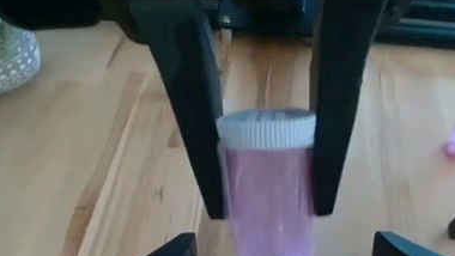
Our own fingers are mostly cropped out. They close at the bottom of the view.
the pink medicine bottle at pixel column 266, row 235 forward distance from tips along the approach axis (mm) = 9
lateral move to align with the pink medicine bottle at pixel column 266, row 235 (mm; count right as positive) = -7
